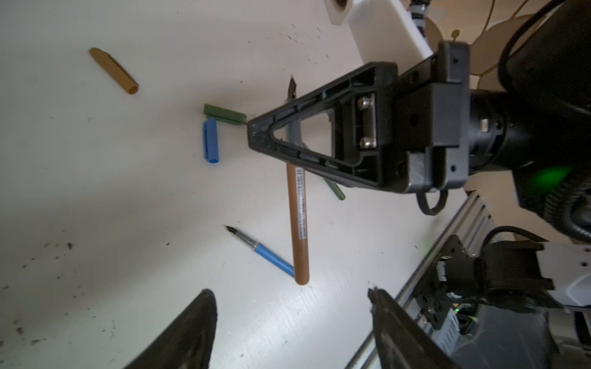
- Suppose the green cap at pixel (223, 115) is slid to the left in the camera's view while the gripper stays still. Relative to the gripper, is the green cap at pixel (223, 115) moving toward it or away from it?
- Away from it.
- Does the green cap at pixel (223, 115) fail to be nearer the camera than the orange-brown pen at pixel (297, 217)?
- Yes.
